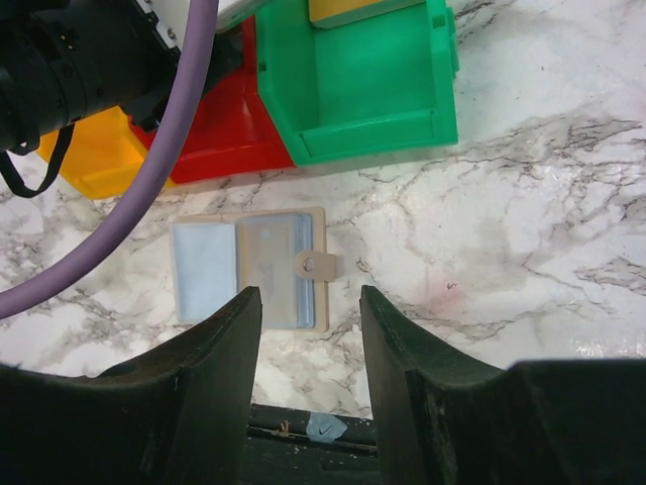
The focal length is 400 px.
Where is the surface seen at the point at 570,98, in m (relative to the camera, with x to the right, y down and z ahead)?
(0.162, -0.096, 0.258)

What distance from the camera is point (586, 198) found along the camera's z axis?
10.04 inches

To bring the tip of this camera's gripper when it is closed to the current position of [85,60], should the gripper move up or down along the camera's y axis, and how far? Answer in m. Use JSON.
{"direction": "up", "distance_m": 0.111}

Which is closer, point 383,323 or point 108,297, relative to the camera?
point 383,323

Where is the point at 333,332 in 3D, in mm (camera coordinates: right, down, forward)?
(6, 73, 327)

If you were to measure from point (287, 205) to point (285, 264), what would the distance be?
2.01 inches

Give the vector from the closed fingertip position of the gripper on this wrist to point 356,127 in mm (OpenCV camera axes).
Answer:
(27, -99, 120)

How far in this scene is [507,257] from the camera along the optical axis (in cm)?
27.5

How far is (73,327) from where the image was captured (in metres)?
0.458

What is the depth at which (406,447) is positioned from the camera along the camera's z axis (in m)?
0.066

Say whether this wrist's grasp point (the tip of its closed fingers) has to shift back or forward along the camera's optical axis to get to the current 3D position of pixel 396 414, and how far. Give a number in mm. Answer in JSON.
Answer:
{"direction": "back", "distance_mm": 78}

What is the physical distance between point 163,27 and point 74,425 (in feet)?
0.736

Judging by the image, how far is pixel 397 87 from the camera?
0.985 feet

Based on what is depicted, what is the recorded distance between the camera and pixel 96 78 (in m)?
0.201

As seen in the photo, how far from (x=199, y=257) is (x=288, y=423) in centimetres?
17.2

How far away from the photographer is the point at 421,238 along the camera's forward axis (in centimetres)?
29.8

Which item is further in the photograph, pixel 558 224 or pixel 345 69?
pixel 345 69

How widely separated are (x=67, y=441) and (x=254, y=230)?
309 mm

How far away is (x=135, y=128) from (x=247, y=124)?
0.302 ft

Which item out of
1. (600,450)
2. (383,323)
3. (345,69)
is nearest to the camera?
(600,450)

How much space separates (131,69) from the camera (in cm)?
21.6

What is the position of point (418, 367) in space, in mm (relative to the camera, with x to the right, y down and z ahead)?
(17, 23, 73)

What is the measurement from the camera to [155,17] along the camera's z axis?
20.9cm

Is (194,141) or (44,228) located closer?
(194,141)

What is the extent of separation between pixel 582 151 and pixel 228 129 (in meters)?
0.279

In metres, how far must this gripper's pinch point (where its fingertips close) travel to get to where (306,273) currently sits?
0.146

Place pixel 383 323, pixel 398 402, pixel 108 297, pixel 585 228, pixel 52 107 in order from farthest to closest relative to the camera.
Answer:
pixel 108 297 > pixel 585 228 > pixel 52 107 > pixel 383 323 > pixel 398 402
